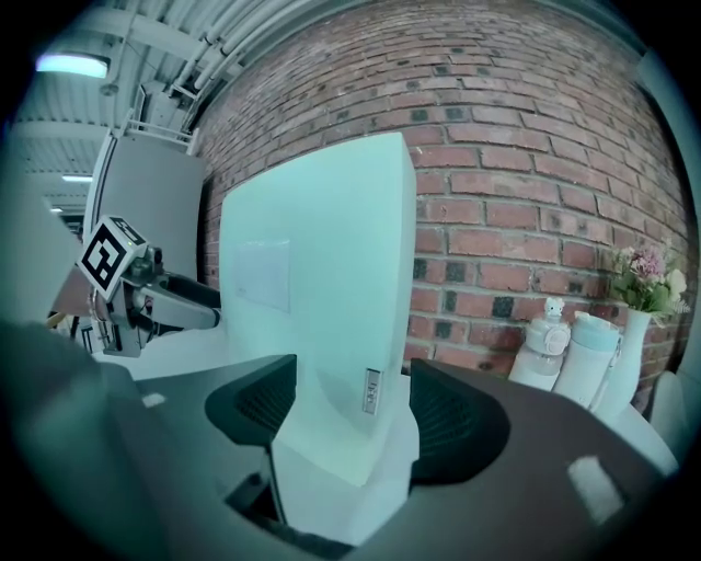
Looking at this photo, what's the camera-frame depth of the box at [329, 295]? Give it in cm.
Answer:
around 9.3 cm
